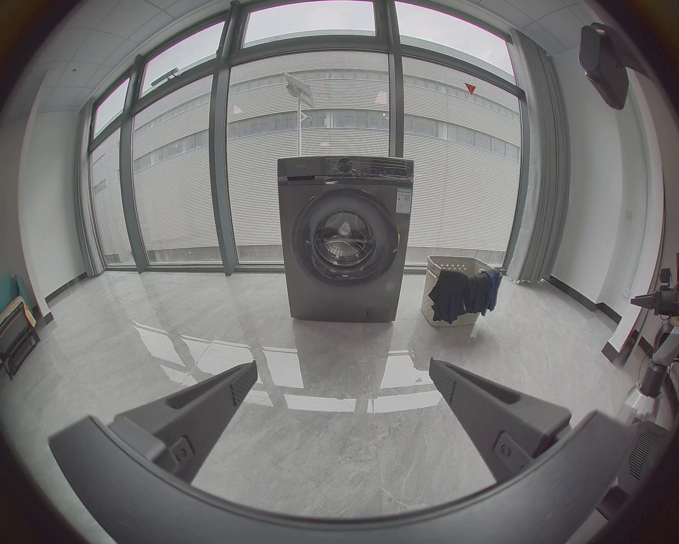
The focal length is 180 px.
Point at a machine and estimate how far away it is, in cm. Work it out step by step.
Pixel: (345, 208)
Edge pixels: (282, 238), (407, 240)
Size in the image = √((407 - 282)² + (240 - 238)²) = 125 px
True size ≈ 58.2 cm
Depth = focal length × true size / size in the image = 180 × 58.2 / 125 = 83.8 cm
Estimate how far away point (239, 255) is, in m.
1.684
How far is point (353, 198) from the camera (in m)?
0.750
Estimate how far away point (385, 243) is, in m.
0.825
